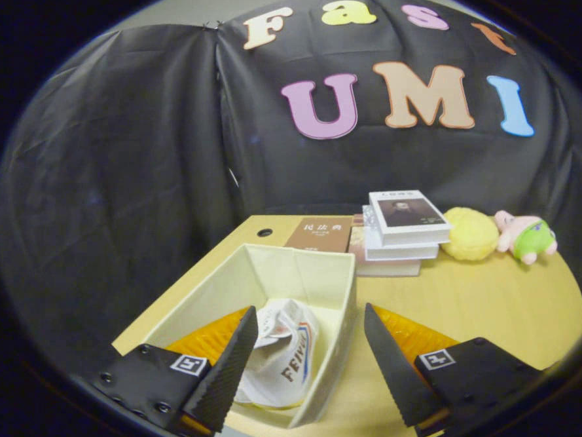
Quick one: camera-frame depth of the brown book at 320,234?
59.0 centimeters
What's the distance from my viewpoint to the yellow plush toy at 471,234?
36.7 centimeters
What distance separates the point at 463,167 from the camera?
62.3 centimeters
